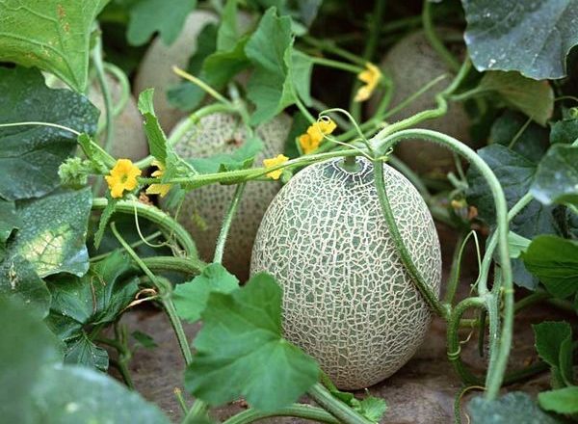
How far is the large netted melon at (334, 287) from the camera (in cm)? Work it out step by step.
Edges: (341, 157), (341, 389)
Actual size ≈ 16.3 cm
Size in pixels = 389 - 157 = 232 px
Focal length ≈ 1520 px
Depth = focal length * actual size / size in pixels = 1520 * 16.3 / 232 = 106.8 cm
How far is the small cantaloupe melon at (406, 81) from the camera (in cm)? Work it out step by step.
Edges: (380, 65), (454, 165)
Actual size ≈ 11.4 cm
Size in pixels = sqrt((454 - 380)^2 + (165 - 65)^2) = 124 px
Depth = focal length * actual size / size in pixels = 1520 * 11.4 / 124 = 139.7 cm
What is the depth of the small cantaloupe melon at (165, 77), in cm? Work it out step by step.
Edges: (205, 10), (164, 130)
Actual size ≈ 12.1 cm
Size in pixels = sqrt((205 - 164)^2 + (130 - 10)^2) = 127 px
Depth = focal length * actual size / size in pixels = 1520 * 12.1 / 127 = 144.8 cm
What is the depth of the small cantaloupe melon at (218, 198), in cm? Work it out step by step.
Edges: (268, 120), (242, 281)
Actual size ≈ 13.5 cm
Size in pixels = sqrt((268 - 242)^2 + (281 - 120)^2) = 163 px
Depth = focal length * actual size / size in pixels = 1520 * 13.5 / 163 = 125.9 cm
